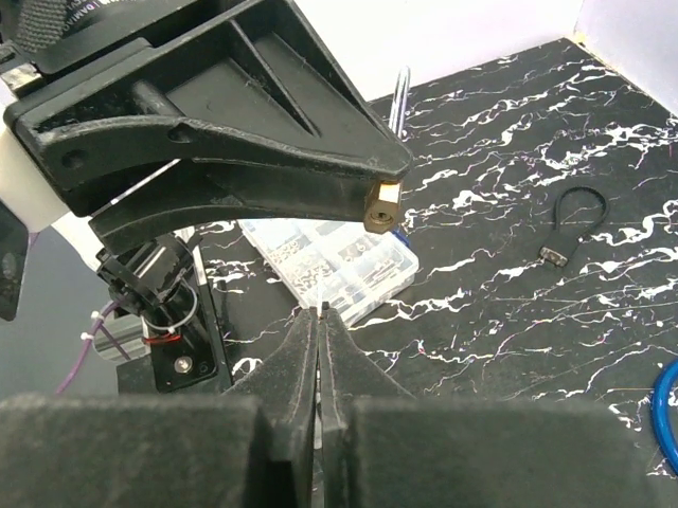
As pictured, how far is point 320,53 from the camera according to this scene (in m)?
0.165

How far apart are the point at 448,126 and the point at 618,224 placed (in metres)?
0.273

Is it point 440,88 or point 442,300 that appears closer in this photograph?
point 442,300

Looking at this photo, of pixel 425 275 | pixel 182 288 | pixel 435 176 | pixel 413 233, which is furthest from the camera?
pixel 435 176

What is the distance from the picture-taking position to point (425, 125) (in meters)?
0.715

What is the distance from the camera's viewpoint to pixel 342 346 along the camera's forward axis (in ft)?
0.346

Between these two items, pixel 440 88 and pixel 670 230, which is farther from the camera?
pixel 440 88

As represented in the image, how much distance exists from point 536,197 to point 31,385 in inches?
26.12

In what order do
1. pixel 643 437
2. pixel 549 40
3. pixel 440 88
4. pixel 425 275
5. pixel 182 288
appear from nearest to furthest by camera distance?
pixel 643 437, pixel 182 288, pixel 425 275, pixel 440 88, pixel 549 40

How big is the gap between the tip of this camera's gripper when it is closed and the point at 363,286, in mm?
370

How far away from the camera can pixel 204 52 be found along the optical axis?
15.5 centimetres

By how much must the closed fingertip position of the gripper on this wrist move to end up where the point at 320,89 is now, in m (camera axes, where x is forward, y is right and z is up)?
(0.019, 0.006, 0.079)

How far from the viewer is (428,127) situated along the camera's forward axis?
2.337ft

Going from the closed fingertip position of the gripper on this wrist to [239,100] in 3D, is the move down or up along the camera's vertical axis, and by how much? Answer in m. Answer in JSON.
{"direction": "up", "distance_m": 0.073}

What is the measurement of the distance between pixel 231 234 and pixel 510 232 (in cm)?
36.3

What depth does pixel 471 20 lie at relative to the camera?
757 millimetres

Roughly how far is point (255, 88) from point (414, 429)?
152mm

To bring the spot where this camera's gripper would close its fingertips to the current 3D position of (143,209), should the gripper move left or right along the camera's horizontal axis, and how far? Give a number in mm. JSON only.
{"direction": "left", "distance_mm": 66}

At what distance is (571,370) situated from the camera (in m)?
0.472

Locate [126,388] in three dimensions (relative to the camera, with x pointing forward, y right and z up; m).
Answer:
(0.503, -0.238, -0.151)

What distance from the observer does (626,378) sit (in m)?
0.462

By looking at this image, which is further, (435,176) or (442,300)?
(435,176)

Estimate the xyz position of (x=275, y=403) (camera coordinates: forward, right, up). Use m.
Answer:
(0.073, -0.010, -0.024)

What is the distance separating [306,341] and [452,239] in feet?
1.632

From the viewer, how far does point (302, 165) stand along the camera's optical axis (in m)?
0.158

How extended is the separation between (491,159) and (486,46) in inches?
10.53

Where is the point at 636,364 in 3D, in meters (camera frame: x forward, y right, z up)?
(0.470, 0.301, -0.112)
